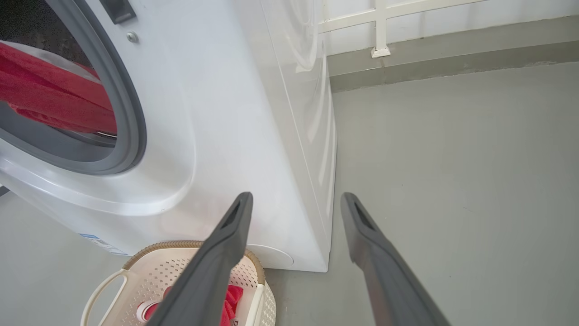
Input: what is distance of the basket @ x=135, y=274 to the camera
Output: 42.8 cm
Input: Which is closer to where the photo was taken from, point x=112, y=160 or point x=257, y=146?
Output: point x=257, y=146
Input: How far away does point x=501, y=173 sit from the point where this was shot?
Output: 50.8 cm
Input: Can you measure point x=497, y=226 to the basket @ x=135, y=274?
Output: 72.9 cm
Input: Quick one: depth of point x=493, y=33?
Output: 87.0 cm
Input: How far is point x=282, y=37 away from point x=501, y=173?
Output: 60.3 cm
